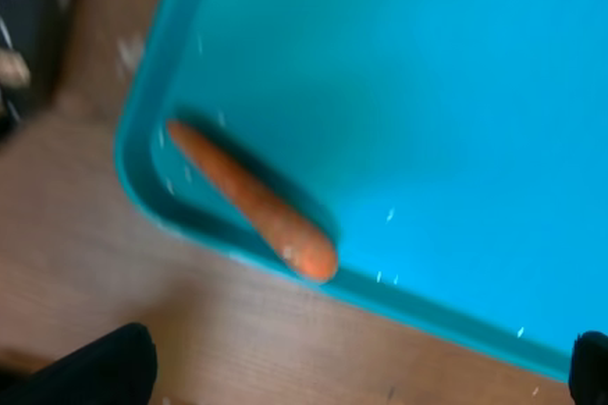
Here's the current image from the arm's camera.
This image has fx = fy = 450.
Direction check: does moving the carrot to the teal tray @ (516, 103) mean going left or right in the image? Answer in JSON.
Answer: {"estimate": "right"}
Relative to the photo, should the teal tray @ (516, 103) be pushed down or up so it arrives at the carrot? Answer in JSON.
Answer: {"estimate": "down"}
